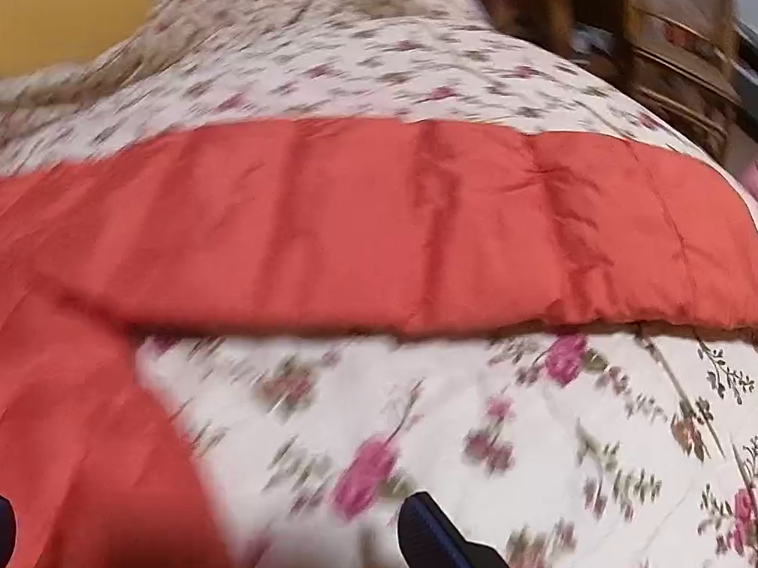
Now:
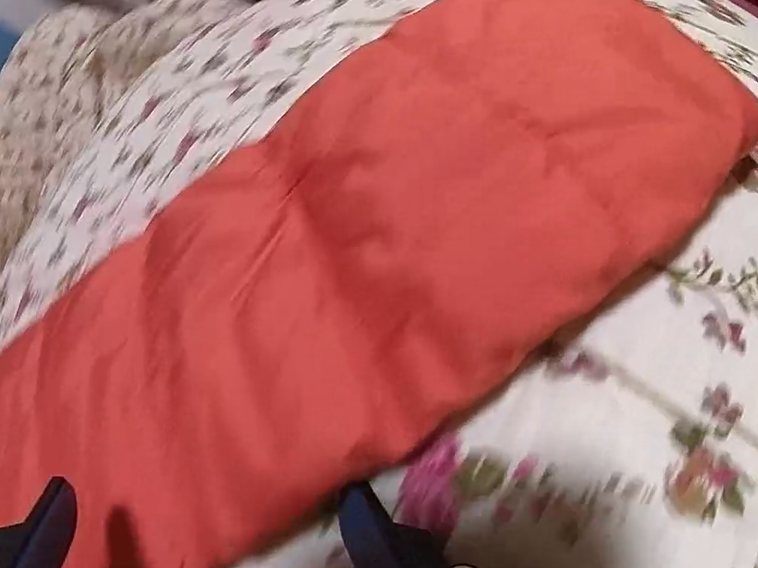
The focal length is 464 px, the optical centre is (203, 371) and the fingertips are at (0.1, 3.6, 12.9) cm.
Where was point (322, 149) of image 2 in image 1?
[571, 167]
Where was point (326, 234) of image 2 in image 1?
[557, 206]
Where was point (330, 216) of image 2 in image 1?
[565, 199]
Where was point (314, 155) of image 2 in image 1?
[565, 166]
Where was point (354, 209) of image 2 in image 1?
[582, 205]
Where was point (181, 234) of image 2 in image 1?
[457, 144]
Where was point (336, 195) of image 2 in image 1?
[572, 192]
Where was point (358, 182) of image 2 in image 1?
[589, 195]
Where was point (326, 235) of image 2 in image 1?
[557, 207]
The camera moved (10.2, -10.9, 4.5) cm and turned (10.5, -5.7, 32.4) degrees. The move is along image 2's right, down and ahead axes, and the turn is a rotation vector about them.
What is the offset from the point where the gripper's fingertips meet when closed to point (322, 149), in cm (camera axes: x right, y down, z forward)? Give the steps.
In image 1: (571, 167)
Lens distortion: too large to triangulate
Depth: about 15.5 cm
Right of the camera: about 4.4 cm
Down from the camera: about -8.3 cm
Offset = (right, down, depth) - fingertips = (4.4, -8.3, 15.5) - (0.1, 3.6, 12.9) = (4.3, -11.9, 2.6) cm
Between the fingers? no
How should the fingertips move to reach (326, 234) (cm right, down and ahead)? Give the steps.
In image 1: (557, 206)
Lens distortion: too large to triangulate
Depth: about 14.5 cm
Right of the camera: about 4.1 cm
Down from the camera: about -4.5 cm
Offset = (right, down, depth) - fingertips = (4.1, -4.5, 14.5) - (0.1, 3.6, 12.9) = (4.0, -8.1, 1.6) cm
Between the fingers? no
